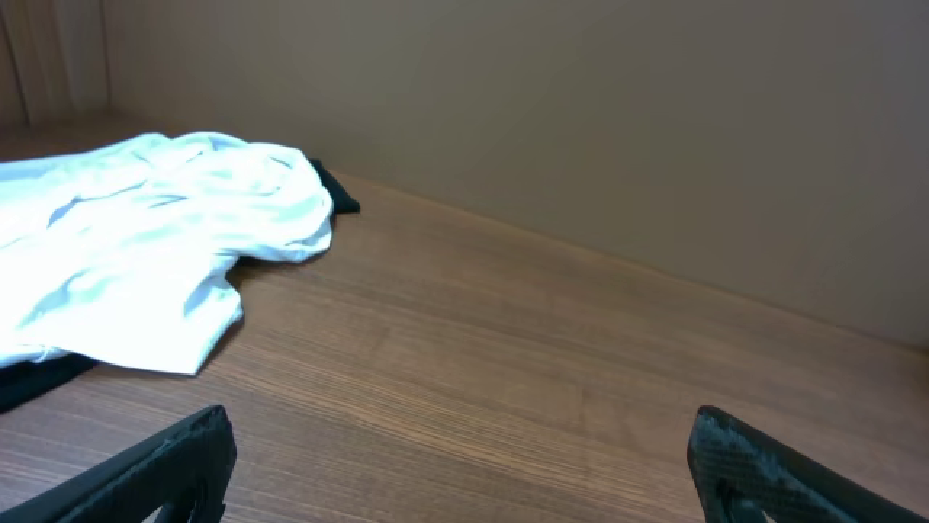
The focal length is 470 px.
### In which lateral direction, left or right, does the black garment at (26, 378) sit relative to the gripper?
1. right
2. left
2

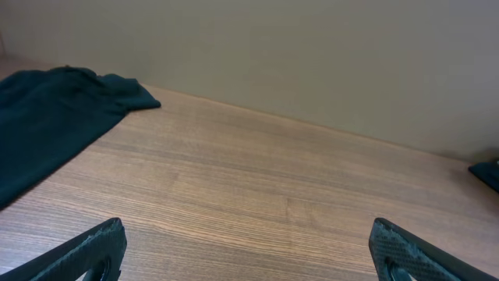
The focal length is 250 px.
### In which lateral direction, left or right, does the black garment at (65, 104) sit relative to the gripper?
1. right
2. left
2

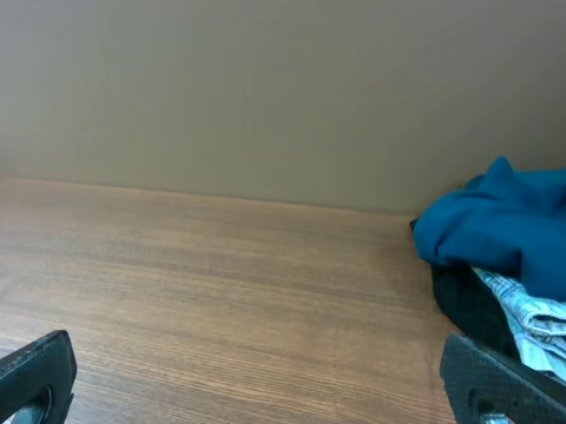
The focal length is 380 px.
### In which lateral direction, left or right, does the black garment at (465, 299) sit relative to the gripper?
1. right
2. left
1

